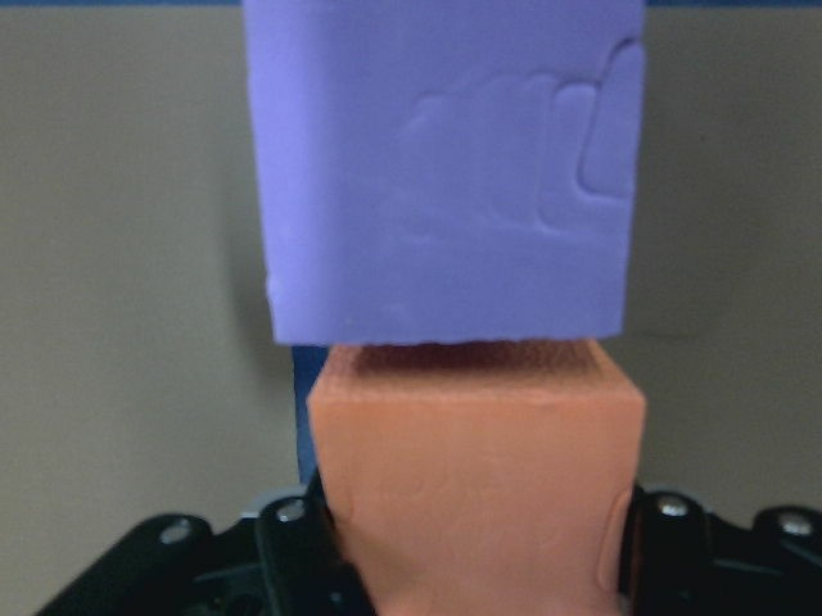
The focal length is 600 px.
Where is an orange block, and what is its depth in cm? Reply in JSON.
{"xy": [478, 462], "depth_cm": 10.9}
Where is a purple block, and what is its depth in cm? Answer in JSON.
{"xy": [446, 141], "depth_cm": 9.1}
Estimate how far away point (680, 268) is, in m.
0.16
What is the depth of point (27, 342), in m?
0.17
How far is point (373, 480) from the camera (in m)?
0.11
